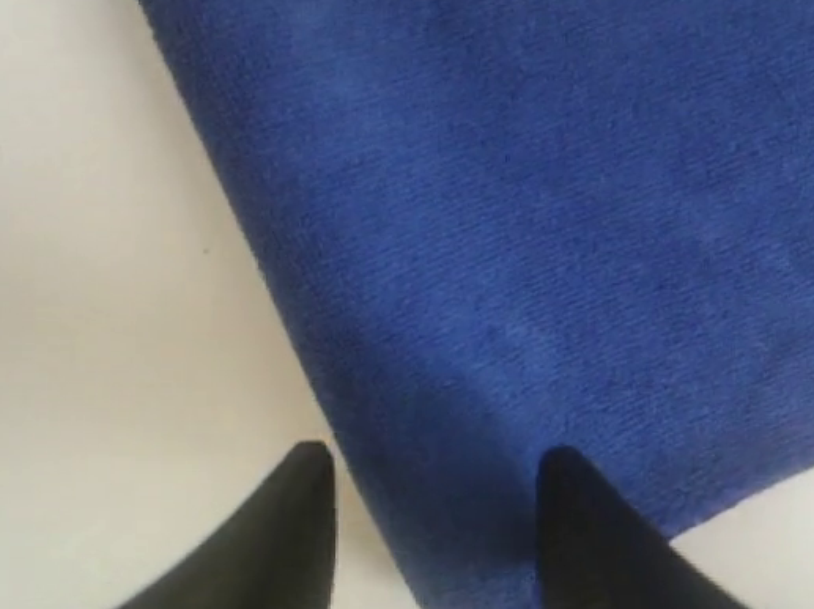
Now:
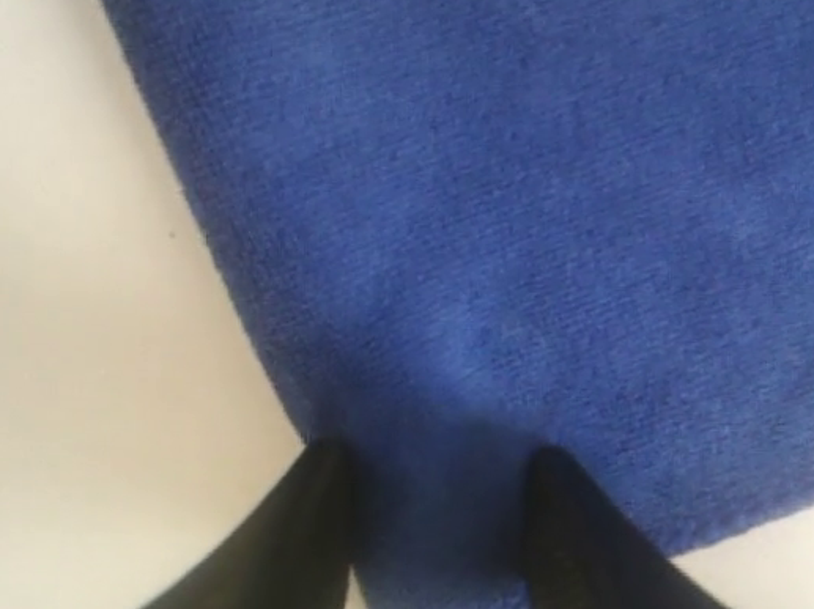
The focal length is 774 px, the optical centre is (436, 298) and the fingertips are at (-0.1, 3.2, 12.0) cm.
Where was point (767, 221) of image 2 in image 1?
[730, 226]
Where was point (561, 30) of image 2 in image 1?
[544, 68]
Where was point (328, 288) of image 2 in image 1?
[355, 286]
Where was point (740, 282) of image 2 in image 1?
[709, 280]
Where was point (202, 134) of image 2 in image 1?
[245, 152]
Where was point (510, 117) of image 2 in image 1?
[504, 141]
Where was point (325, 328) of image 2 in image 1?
[352, 321]
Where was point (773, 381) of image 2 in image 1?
[744, 366]
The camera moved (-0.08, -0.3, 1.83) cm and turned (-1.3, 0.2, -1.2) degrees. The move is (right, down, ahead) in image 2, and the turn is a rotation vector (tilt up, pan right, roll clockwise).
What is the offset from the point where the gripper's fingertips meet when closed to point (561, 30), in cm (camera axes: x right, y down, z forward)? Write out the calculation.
In image 1: (544, 68)
Lens distortion: small
With the camera's turn undone = (544, 68) rotated by (1.3, -0.2, 1.2) degrees = (547, 51)
Parallax in y = 51 − 30 = 21 px
Pixels from centre = 51 − 298 = -247 px
Depth = (focal length × move down − pixels from centre × move ahead) ÷ parallax = (774 × (-0.3) − (-247) × 1.83) ÷ 21 = (-232.2 − (-452.01)) ÷ 21 = 219.81 ÷ 21 = 10.5 cm
Right of the camera = (x − centre x) × depth ÷ focal length = (561 − 436) × 10.5 ÷ 774 = 1.7 cm
Down from the camera = (y − centre y) × depth ÷ focal length = (30 − 298) × 10.5 ÷ 774 = -3.6 cm
From the fingertips = (right, down, depth) − fingertips = (1.7, -3.6, 10.5) − (-0.1, 3.2, 12.0) = (1.8, -6.8, -1.5) cm
Is that point where the fingertips would close? no
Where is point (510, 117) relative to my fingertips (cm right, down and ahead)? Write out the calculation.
In image 1: (504, 141)
Lens distortion: small
With the camera's turn undone = (504, 141) rotated by (1.3, -0.2, 1.2) degrees = (505, 124)
Parallax in y = 124 − 117 = 7 px, too small to triangulate
Estimated depth ≈ 11.2 cm
Right of the camera = (x − centre x) × depth ÷ focal length = (510 − 436) × 11.2 ÷ 774 = 1.1 cm
Down from the camera = (y − centre y) × depth ÷ focal length = (117 − 298) × 11.2 ÷ 774 = -2.6 cm
From the fingertips = (right, down, depth) − fingertips = (1.1, -2.6, 11.2) − (-0.1, 3.2, 12.0) = (1.2, -5.8, -0.8) cm
Is that point where the fingertips would close? no
